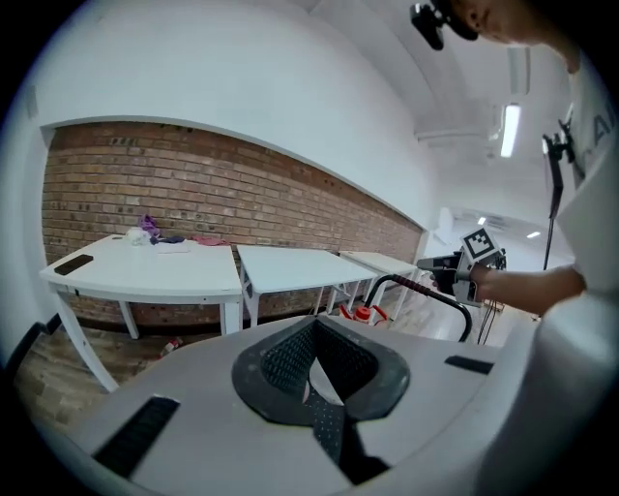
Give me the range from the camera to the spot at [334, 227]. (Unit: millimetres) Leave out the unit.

1396

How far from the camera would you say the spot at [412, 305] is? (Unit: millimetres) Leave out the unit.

2100

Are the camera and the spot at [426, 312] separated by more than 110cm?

Yes

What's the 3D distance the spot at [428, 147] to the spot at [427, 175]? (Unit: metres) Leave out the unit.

0.607

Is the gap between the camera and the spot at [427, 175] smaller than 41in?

No

